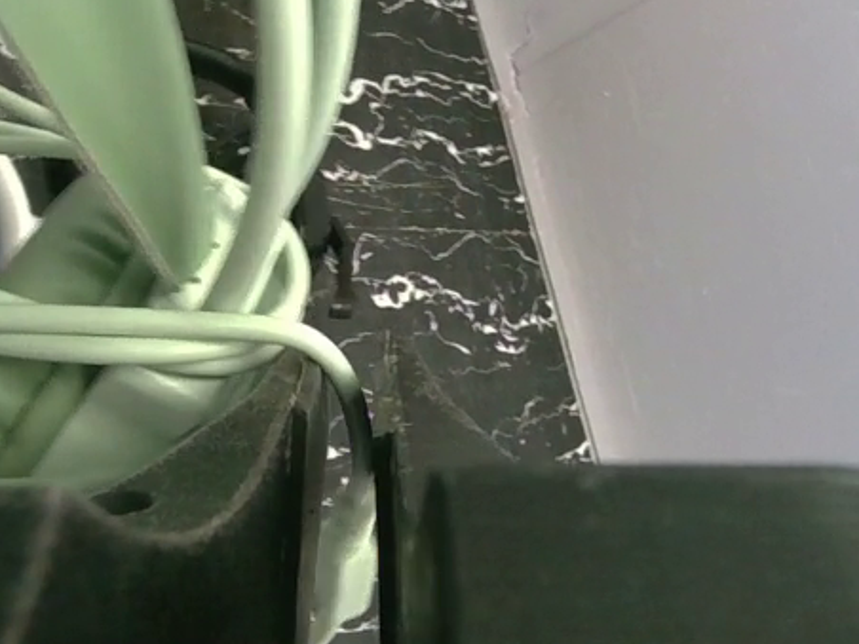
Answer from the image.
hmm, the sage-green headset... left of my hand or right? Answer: Looks like left.
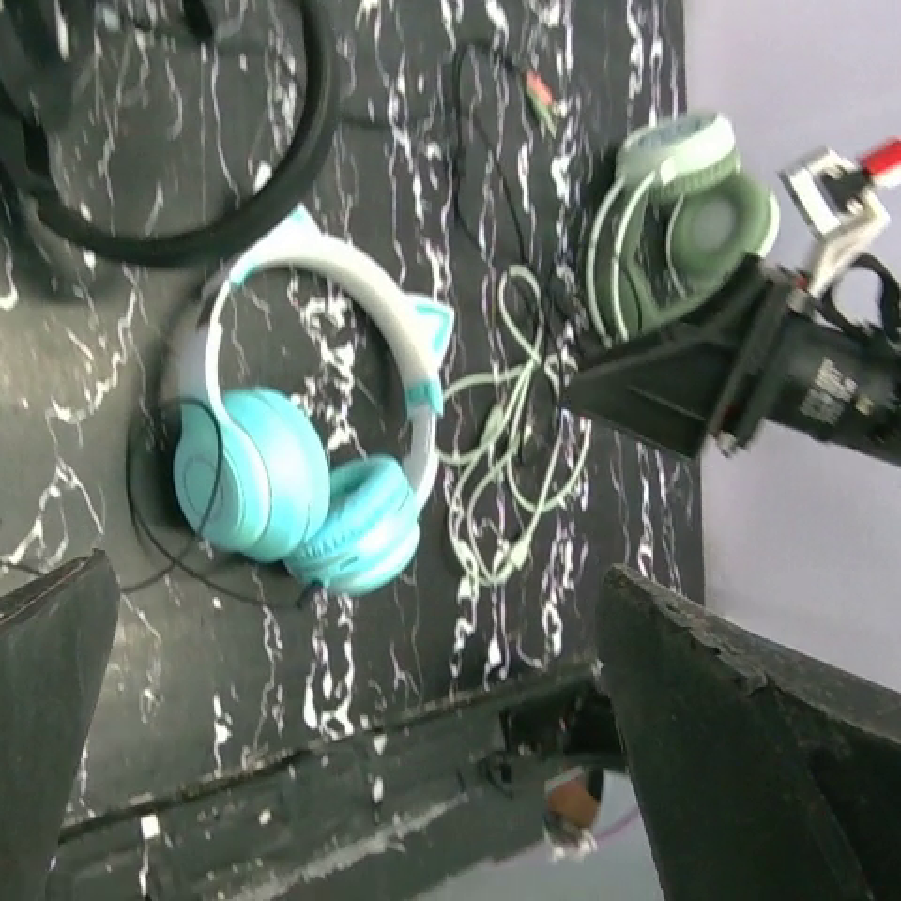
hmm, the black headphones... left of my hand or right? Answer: Looks like left.
